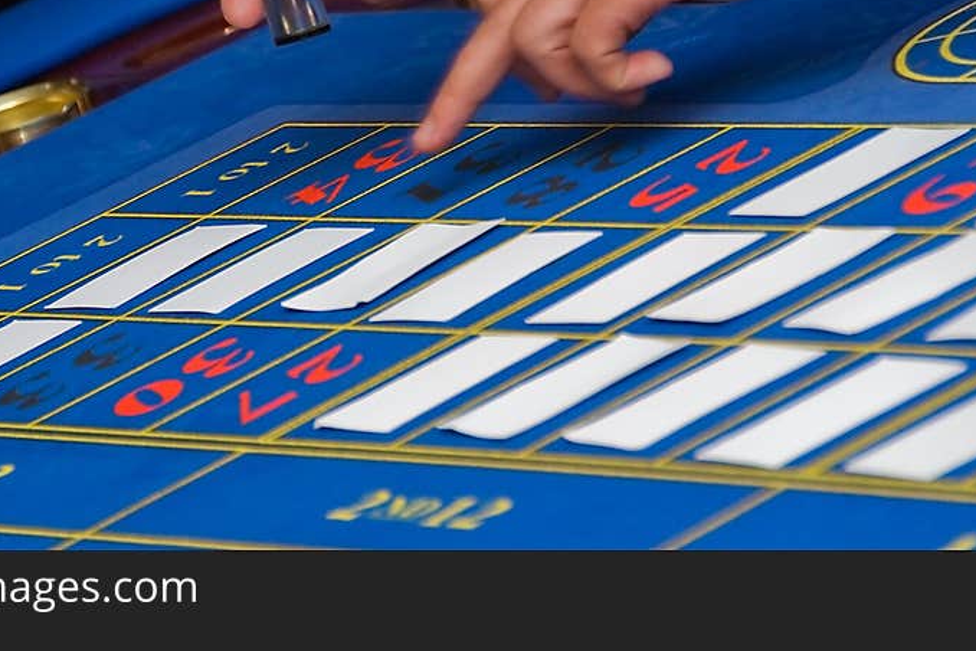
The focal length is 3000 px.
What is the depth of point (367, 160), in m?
1.86
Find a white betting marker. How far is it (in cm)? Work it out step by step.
Location: (829, 412)
Opposite edges: (697, 458), (959, 363)
Size in the image = √((959 − 697)² + (458 − 363)²) = 279 px
Actual size ≈ 13.0 cm
Depth = focal length × actual size ÷ size in the image = 3000 × 13.0 ÷ 279 = 139.8 cm
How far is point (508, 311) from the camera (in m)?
1.58
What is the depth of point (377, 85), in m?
2.00
